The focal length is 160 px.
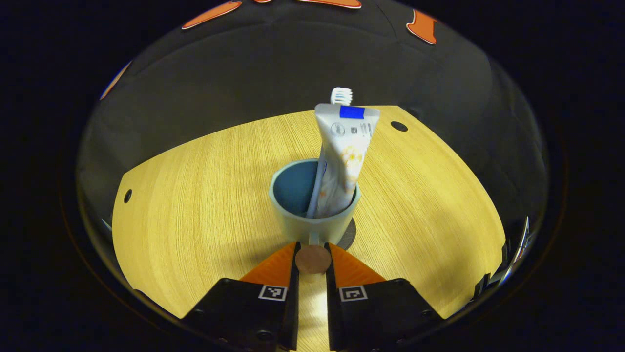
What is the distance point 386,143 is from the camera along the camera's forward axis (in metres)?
0.355

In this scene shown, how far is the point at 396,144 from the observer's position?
1.165ft
